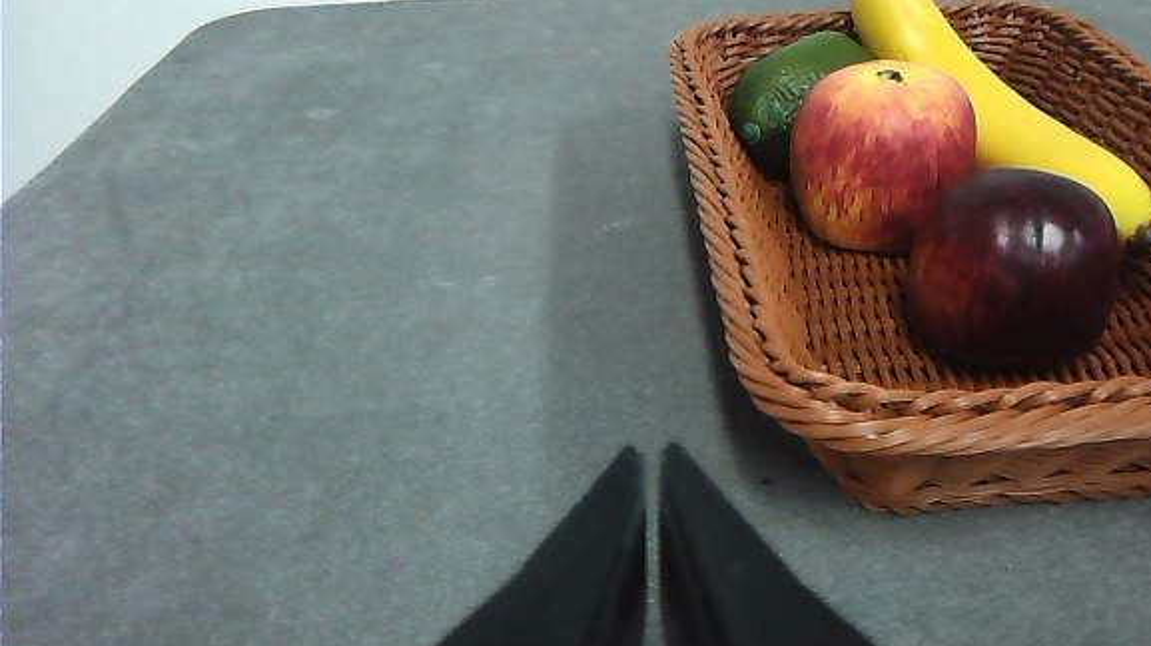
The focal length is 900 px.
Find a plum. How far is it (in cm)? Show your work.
Pixel: (1012, 266)
Edges: (1003, 368), (1021, 170)
Span in pixels = √((1021 - 1003)² + (368 - 170)²) = 199 px
True span ≈ 6.2 cm
Depth = focal length · true span / span in pixels = 900 · 6.2 / 199 = 28.0 cm
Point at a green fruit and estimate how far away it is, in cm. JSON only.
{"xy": [788, 94], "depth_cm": 38.4}
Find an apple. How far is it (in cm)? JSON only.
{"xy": [882, 152], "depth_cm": 32.2}
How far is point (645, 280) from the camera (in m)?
0.37
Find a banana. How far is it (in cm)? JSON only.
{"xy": [990, 82], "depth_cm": 38.1}
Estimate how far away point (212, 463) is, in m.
0.29
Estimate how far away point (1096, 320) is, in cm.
27.8
